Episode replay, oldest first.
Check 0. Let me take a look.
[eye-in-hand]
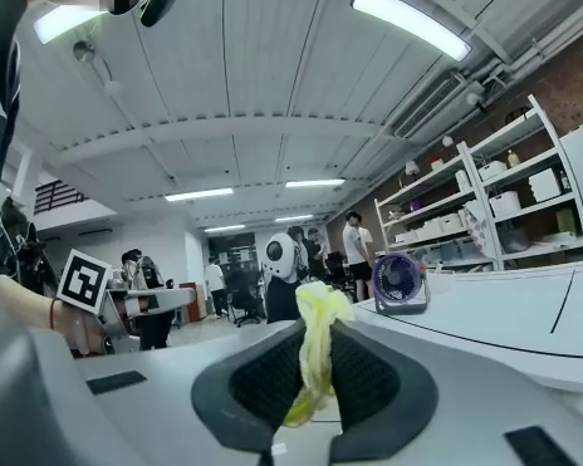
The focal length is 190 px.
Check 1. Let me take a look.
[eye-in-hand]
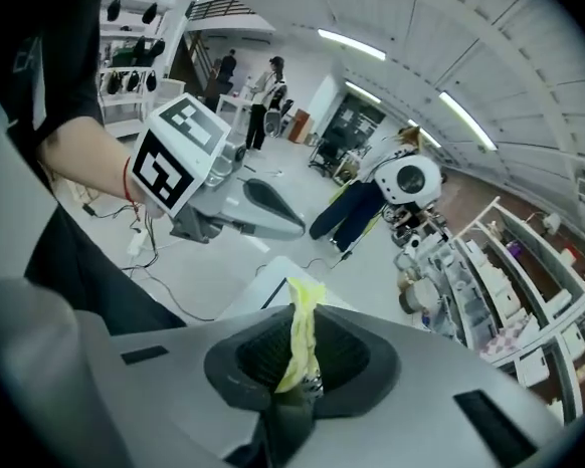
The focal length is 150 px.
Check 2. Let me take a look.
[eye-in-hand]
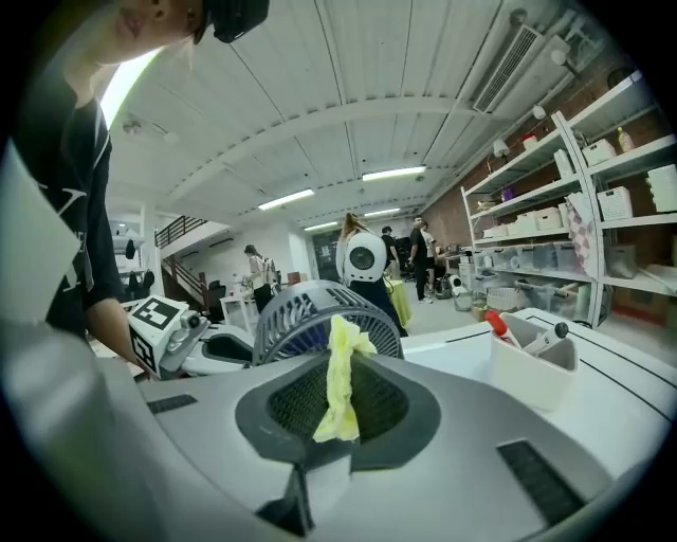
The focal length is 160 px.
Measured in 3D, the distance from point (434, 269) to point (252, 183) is 4.21 meters.
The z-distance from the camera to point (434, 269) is 3.23 meters.
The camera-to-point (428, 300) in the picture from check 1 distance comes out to 1.29 meters.
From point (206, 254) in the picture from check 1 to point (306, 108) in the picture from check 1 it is 4.70 meters.
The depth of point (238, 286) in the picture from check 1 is 1.10 meters.
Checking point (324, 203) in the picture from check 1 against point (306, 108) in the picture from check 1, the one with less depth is point (324, 203) in the picture from check 1.
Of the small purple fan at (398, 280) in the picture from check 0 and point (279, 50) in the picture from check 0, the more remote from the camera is point (279, 50) in the picture from check 0.
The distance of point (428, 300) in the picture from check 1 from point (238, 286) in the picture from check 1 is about 2.01 meters.
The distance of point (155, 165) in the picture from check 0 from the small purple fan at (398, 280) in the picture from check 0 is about 3.63 meters.
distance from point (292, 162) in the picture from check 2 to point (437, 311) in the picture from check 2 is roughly 3.54 meters
